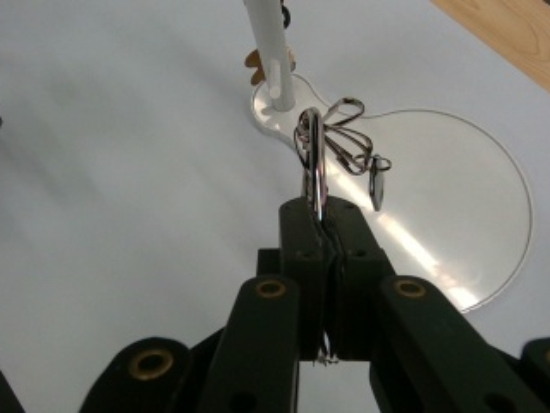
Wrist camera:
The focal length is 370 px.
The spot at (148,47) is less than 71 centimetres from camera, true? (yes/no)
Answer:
Yes.
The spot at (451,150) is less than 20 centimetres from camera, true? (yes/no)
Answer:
No.
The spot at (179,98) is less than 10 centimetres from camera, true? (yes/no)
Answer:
No.
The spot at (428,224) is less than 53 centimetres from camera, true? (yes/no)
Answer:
Yes.
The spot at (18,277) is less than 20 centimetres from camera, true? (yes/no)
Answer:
No.
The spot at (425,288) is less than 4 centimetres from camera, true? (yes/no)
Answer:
No.
